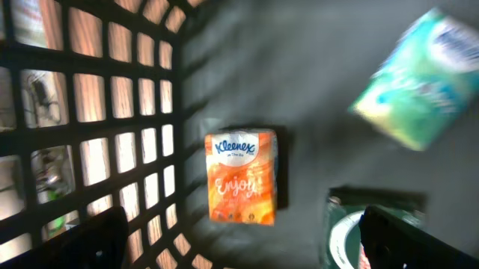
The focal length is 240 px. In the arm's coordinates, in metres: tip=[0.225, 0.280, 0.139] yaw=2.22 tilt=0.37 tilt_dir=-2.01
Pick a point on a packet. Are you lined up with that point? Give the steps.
Packet: at (242, 150)
Going straight down, the gripper lands at: (261, 165)
Offset right in the image: about -0.014 m
Offset up in the image: about 0.009 m
Image right, in the arm's axes = (cos(yaw), sin(yaw)) = (cos(2.22), sin(2.22)) = (-0.605, 0.797)
Image up, in the arm's axes = (-sin(yaw), cos(yaw)) = (-0.797, -0.605)
Move = offset right * image right + offset up * image up = -0.014 * (-0.605, 0.797) + 0.009 * (-0.797, -0.605) = (0.001, -0.017) m
Target = tip + move = (0.225, 0.280) + (0.001, -0.017) = (0.226, 0.263) m
Distance to move = sqrt(0.001^2 + (-0.017)^2) = 0.017 m
Lined up (within 0.02 m)? 0.017 < 0.02, so yes
